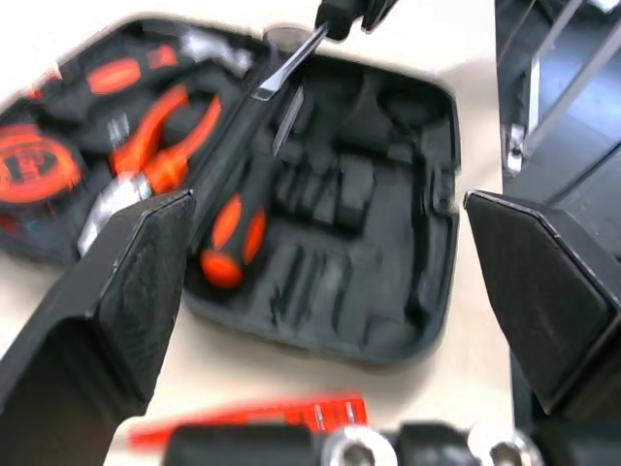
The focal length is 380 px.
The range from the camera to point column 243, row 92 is 0.280 m.
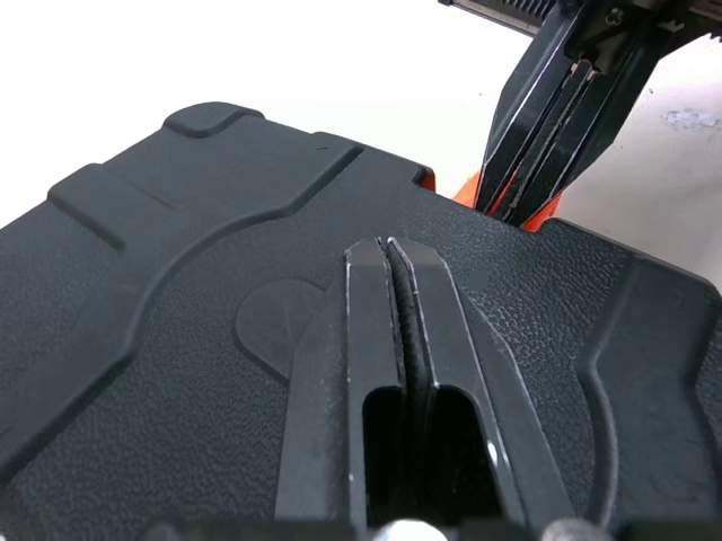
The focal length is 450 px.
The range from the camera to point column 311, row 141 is 0.148 m.
